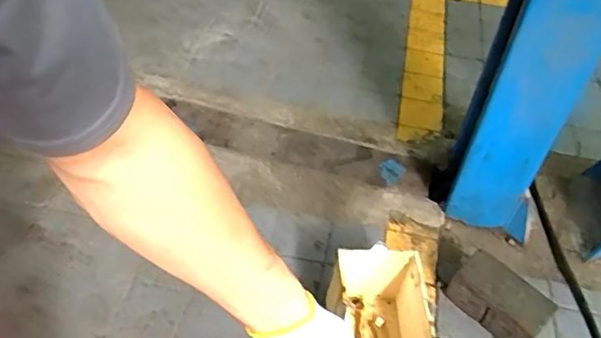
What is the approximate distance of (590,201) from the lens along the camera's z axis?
155.5 cm

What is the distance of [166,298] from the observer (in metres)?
1.357

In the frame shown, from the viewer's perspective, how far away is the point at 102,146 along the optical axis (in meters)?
0.361

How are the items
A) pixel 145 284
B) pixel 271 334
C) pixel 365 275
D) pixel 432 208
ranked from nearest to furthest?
pixel 271 334
pixel 365 275
pixel 145 284
pixel 432 208

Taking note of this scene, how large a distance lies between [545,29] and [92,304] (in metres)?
1.244

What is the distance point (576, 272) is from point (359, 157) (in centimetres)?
71.1

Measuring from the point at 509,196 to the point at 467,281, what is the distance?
0.262 metres

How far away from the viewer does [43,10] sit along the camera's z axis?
27.7cm

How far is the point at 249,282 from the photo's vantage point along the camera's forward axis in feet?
1.550

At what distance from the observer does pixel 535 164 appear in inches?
53.12

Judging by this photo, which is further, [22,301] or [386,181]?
[386,181]

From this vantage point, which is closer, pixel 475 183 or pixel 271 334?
pixel 271 334

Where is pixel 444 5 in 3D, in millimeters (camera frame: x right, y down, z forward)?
(633, -719, 2398)

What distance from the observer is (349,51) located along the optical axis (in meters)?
2.078

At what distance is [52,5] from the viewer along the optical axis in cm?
28.4

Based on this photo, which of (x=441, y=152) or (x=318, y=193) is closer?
(x=318, y=193)

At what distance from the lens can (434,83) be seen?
6.555ft

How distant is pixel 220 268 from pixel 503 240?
4.151ft

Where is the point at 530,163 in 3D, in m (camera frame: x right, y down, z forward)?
(0.571, -0.014, 1.343)

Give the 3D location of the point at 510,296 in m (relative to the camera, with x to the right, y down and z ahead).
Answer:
(0.504, 0.307, 1.303)

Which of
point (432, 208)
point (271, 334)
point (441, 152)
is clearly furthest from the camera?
point (441, 152)

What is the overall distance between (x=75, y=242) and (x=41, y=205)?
0.525 ft

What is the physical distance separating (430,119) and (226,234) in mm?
1535
